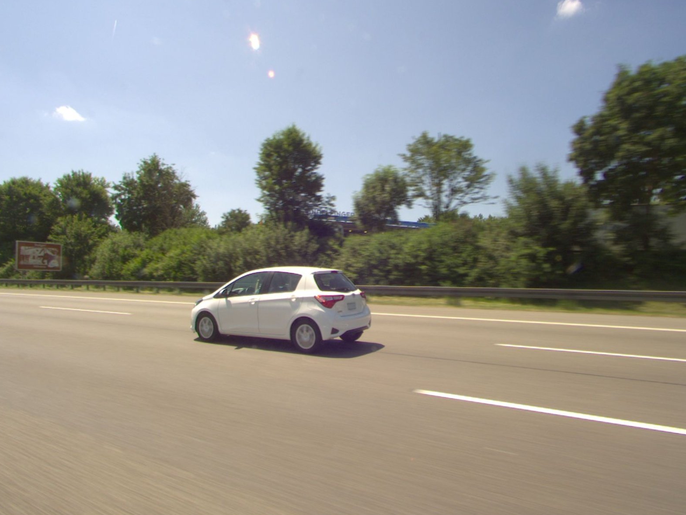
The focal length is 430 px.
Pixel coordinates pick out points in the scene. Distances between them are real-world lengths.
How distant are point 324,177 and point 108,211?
108 feet

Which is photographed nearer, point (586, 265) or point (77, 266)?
point (586, 265)

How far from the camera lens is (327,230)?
108ft

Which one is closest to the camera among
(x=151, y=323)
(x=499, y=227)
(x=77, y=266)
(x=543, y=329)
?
(x=543, y=329)

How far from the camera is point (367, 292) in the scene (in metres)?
7.06

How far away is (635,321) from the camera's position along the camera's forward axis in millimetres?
11724

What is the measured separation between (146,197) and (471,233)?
105 ft

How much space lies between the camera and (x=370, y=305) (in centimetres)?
690

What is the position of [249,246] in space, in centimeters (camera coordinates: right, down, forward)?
(-619, -72, 2846)

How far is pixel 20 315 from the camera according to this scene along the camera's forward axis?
1355 cm

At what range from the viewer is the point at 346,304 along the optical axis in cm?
711

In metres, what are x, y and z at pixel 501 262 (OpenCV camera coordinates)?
(7.67, 0.22, 20.89)

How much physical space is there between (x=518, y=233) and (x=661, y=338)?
44.0 ft

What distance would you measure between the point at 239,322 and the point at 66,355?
2979mm

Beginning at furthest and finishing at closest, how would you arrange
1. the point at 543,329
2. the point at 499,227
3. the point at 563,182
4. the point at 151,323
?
the point at 499,227
the point at 563,182
the point at 151,323
the point at 543,329

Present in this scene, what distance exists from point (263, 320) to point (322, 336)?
1.33m

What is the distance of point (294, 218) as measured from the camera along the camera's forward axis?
3426 centimetres

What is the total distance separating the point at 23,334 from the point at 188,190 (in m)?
37.8

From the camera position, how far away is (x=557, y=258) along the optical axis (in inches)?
781

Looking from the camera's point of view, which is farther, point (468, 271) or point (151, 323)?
point (468, 271)

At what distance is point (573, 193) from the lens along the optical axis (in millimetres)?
19847

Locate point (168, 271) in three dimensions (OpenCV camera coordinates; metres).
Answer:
(-13.71, 1.07, 33.70)

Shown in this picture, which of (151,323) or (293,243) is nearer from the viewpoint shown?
(151,323)
